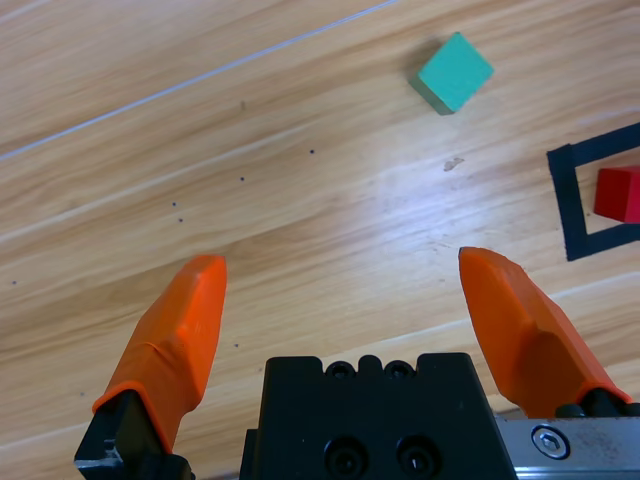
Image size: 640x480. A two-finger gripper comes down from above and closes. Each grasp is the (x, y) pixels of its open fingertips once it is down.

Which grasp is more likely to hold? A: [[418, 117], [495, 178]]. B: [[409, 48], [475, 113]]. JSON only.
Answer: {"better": "B", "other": "slips"}

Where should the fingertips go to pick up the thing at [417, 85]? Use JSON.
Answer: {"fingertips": [[417, 50], [472, 106]]}

